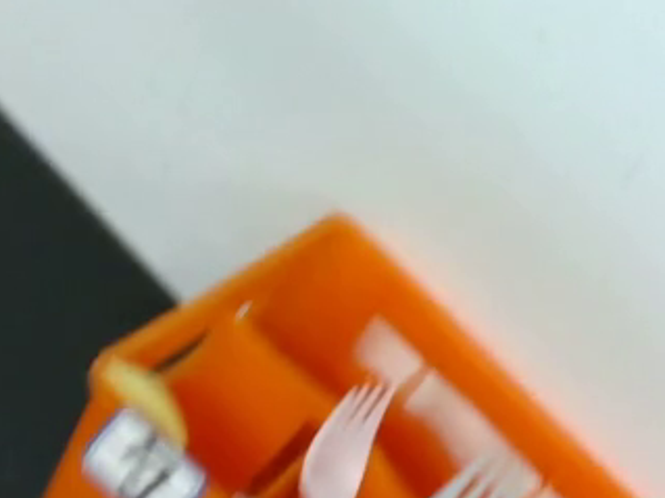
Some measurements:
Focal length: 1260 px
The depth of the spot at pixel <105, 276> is 599 mm.
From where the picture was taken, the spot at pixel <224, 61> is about 566 mm away.
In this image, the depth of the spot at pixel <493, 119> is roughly 505 mm.
